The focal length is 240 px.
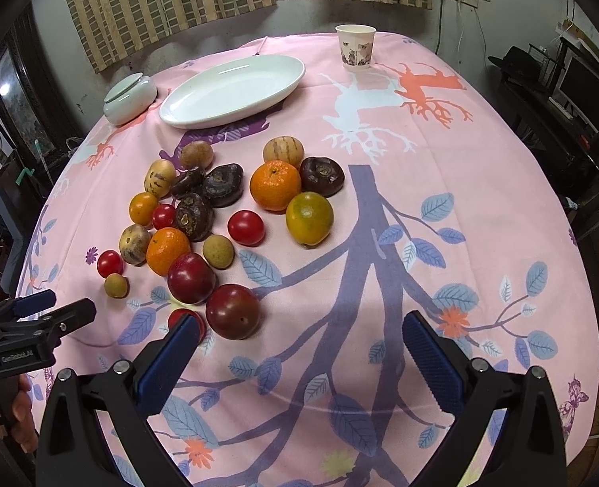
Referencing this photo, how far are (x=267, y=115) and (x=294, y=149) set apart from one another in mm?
131

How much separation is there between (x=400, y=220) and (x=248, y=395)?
0.638 feet

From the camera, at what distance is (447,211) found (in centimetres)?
20.5

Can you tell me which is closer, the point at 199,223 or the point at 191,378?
the point at 191,378

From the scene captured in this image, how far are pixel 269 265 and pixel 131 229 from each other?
0.153 m

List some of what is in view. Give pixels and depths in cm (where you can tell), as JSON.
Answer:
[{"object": "pale green lidded jar", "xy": [130, 98], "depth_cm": 36.0}, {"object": "paper cup", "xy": [355, 47], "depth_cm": 31.8}, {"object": "small tomato", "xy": [178, 316]}, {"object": "white oval plate", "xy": [234, 90], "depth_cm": 36.1}]

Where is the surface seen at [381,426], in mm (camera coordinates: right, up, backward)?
(58, -130, -131)

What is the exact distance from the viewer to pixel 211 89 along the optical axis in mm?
383

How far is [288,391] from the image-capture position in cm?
15.2

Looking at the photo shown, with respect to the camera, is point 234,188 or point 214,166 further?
point 214,166

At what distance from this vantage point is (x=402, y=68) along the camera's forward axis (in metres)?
0.344

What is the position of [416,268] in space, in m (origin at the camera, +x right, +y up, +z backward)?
(0.098, -0.021, -0.186)

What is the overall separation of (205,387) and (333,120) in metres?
0.322

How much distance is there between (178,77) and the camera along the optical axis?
0.449 metres

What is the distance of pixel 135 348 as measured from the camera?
0.174 metres

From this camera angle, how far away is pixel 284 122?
0.295m

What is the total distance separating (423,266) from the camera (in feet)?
0.610

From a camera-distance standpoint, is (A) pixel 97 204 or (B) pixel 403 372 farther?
(A) pixel 97 204
